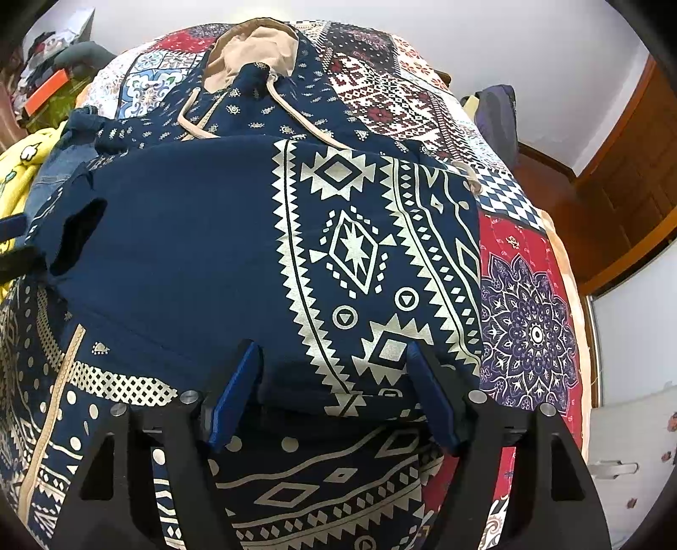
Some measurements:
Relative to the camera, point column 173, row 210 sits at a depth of 13.2 centimetres.
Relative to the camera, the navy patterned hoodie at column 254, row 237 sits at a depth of 13.0 centimetres.
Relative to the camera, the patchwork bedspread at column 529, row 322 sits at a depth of 13.1 centimetres.
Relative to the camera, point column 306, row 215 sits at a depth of 13.6 centimetres.
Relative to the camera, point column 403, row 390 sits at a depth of 10.4 centimetres.
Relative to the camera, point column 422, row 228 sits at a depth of 13.6 centimetres.
